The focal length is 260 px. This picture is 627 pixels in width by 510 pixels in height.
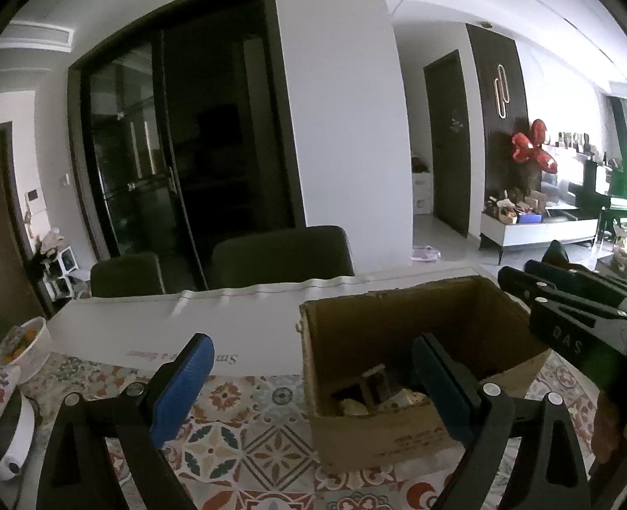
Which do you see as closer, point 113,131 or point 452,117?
point 113,131

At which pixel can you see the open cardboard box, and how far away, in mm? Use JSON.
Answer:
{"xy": [383, 433], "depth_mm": 162}

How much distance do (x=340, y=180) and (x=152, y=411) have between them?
4.314ft

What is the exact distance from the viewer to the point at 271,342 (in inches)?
17.56

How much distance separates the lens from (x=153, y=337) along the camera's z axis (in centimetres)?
47.6

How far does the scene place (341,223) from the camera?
1381 mm

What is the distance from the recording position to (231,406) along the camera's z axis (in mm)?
316

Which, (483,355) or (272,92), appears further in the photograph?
(272,92)

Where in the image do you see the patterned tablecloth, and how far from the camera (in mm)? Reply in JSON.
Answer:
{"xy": [249, 437], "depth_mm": 268}

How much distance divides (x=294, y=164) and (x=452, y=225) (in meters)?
2.405

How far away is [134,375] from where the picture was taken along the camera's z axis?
0.369 metres

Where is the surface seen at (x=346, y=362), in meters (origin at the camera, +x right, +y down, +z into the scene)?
(0.044, 0.139, 0.315)

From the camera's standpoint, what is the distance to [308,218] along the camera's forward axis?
136.4cm

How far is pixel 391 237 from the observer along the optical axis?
1.430 m

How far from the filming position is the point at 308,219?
1366 millimetres

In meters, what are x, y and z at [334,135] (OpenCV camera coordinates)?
(0.104, -0.596, 1.193)

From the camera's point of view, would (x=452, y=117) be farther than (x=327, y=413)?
Yes

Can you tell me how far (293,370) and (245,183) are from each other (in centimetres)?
129.0

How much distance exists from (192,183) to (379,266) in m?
1.238
